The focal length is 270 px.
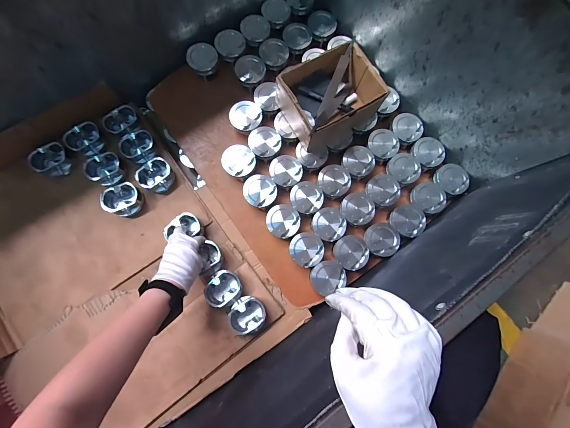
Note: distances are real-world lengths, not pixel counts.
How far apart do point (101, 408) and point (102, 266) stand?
0.37m

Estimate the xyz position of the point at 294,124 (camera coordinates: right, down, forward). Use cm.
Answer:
(2.3, -21.1, 64.7)

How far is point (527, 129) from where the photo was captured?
0.47 metres

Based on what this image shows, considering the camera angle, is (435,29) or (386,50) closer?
(435,29)

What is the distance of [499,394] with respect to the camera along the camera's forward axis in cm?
85.2

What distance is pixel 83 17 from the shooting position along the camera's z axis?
47.5 cm

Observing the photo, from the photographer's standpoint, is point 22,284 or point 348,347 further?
point 22,284

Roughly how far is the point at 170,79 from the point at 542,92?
756 mm

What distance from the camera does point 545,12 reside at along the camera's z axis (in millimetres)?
364

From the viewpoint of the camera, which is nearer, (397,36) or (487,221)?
(487,221)

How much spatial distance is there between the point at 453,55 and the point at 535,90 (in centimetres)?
14.6

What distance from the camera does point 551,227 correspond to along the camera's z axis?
0.987 feet

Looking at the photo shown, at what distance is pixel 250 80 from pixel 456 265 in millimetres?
592

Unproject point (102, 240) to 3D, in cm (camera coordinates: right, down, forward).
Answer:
(-41.4, 6.0, 62.0)

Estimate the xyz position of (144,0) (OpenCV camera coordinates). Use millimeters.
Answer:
(-268, -406, 521)

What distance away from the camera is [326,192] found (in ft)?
2.08

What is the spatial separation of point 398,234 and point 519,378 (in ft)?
2.32

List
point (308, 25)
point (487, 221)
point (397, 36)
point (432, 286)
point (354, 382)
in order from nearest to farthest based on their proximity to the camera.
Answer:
point (354, 382) → point (432, 286) → point (487, 221) → point (397, 36) → point (308, 25)

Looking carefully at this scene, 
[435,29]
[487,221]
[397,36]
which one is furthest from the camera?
[397,36]

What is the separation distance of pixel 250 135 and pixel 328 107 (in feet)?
0.62

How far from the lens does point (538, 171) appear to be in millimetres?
457

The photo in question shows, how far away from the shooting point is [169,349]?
1.920 ft

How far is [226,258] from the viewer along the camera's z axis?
62.9 cm
